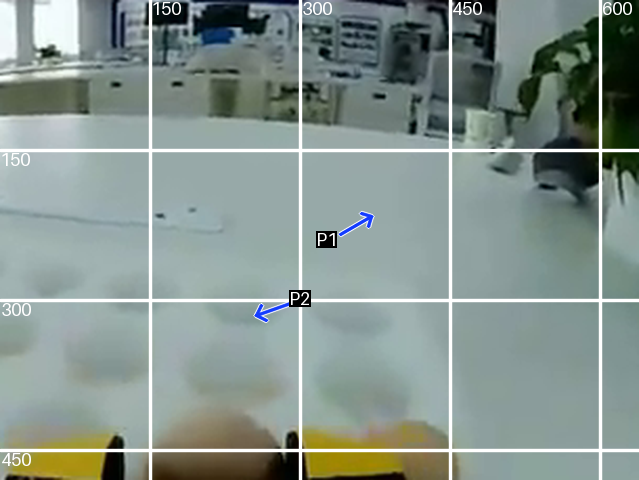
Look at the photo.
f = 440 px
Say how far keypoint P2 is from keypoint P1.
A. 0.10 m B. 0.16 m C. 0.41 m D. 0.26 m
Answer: D. 0.26 m
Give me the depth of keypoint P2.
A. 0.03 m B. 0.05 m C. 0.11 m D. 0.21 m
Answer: D. 0.21 m
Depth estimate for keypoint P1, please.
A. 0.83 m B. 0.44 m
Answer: B. 0.44 m
